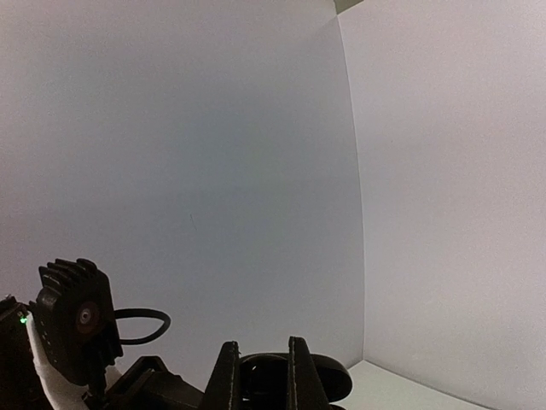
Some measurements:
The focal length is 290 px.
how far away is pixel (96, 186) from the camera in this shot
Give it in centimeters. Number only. 37.4
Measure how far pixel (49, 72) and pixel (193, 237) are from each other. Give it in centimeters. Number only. 34.9
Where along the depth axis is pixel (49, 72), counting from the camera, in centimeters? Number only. 32.3
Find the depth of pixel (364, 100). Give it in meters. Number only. 0.636
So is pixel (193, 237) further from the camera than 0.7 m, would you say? no
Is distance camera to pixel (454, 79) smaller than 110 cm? yes
